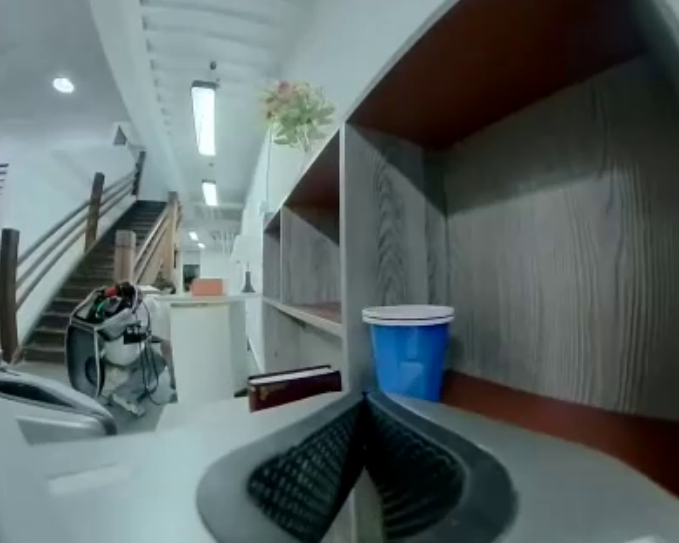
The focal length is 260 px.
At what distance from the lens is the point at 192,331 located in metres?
1.175

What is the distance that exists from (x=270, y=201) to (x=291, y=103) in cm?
119.6

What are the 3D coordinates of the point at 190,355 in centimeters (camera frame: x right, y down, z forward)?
(-72.3, 40.3, 117.1)

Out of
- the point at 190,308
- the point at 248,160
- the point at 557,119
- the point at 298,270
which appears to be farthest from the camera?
the point at 248,160

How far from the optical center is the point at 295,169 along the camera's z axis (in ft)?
3.506

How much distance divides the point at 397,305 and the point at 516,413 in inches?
5.64

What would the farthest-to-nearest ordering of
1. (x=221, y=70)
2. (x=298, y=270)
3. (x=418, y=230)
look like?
1. (x=221, y=70)
2. (x=298, y=270)
3. (x=418, y=230)

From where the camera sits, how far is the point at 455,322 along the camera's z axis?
27.4 cm

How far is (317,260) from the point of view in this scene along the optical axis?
548 mm

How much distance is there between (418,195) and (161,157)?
364.1 centimetres

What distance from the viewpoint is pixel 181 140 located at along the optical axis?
2718 millimetres

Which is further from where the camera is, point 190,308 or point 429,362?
point 190,308

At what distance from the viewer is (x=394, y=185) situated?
263 millimetres

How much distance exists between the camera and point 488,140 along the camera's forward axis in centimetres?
22.8

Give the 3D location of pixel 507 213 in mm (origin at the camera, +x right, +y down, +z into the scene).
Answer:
(157, -56, 214)

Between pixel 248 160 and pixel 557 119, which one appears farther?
pixel 248 160

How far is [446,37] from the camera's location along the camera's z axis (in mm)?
133

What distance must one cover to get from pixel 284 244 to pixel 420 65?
0.410 meters

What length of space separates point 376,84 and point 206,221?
158.99 inches

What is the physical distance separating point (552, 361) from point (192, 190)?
469.3 centimetres

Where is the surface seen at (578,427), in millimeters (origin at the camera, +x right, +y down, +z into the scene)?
(157, 107, 118)

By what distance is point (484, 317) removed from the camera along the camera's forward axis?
238 millimetres

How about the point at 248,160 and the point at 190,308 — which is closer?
the point at 190,308
